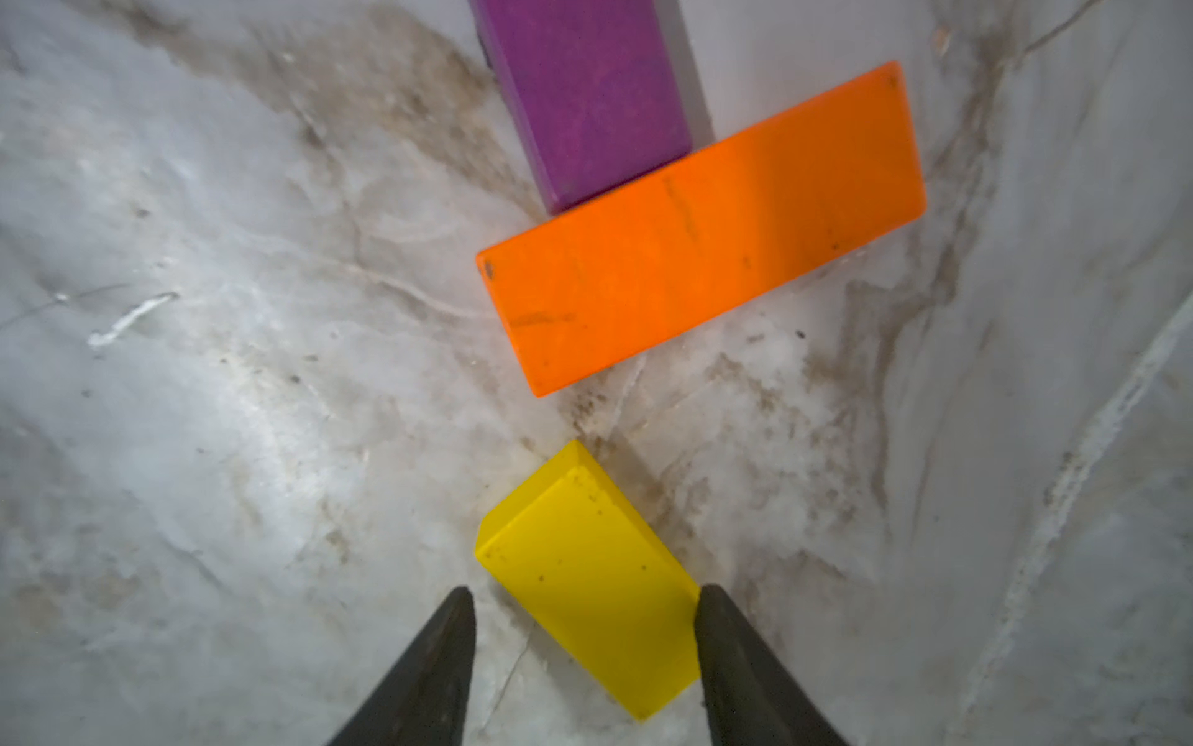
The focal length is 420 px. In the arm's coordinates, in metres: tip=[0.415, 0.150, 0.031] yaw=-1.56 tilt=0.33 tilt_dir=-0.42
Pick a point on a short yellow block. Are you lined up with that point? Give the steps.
Short yellow block: at (594, 576)
Going straight down, the gripper lands at: (590, 608)
Offset right in the picture ≈ 0.000 m
Offset up in the picture ≈ 0.011 m
Picture right, in the arm's axes = (cos(yaw), sin(yaw)) = (cos(-1.56), sin(-1.56)) = (0.011, -1.000)
Picture up, in the arm's axes = (-sin(yaw), cos(yaw)) = (1.000, 0.011)
Move = offset right × picture right + offset up × picture up = 0.000 × (0.011, -1.000) + 0.011 × (1.000, 0.011) = (0.011, 0.000) m
Goal = tip + move = (0.415, 0.150) + (0.011, 0.000) = (0.426, 0.150) m
Length of the move = √(0.011² + 0.000²) = 0.011 m
Lined up (within 0.02 m)? 0.011 < 0.02, so yes
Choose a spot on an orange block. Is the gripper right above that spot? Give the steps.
Orange block: at (703, 225)
Going straight down, the gripper lands at: (590, 608)
Offset right in the picture ≈ 0.021 m
Offset up in the picture ≈ 0.079 m
Picture right, in the arm's axes = (cos(yaw), sin(yaw)) = (cos(-1.56), sin(-1.56)) = (0.011, -1.000)
Picture up, in the arm's axes = (-sin(yaw), cos(yaw)) = (1.000, 0.011)
Move = offset right × picture right + offset up × picture up = 0.021 × (0.011, -1.000) + 0.079 × (1.000, 0.011) = (0.079, -0.020) m
Goal = tip + move = (0.415, 0.150) + (0.079, -0.020) = (0.494, 0.130) m
Length of the move = √(0.079² + (-0.020)²) = 0.081 m
Lined up (within 0.02 m)? 0.081 ≥ 0.02, so no
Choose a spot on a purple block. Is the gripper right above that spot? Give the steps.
Purple block: at (588, 97)
Going straight down, the gripper lands at: (590, 608)
Offset right in the picture ≈ -0.002 m
Offset up in the picture ≈ 0.098 m
Picture right, in the arm's axes = (cos(yaw), sin(yaw)) = (cos(-1.56), sin(-1.56)) = (0.011, -1.000)
Picture up, in the arm's axes = (-sin(yaw), cos(yaw)) = (1.000, 0.011)
Move = offset right × picture right + offset up × picture up = -0.002 × (0.011, -1.000) + 0.098 × (1.000, 0.011) = (0.098, 0.003) m
Goal = tip + move = (0.415, 0.150) + (0.098, 0.003) = (0.513, 0.153) m
Length of the move = √(0.098² + 0.003²) = 0.098 m
Lined up (within 0.02 m)? 0.098 ≥ 0.02, so no
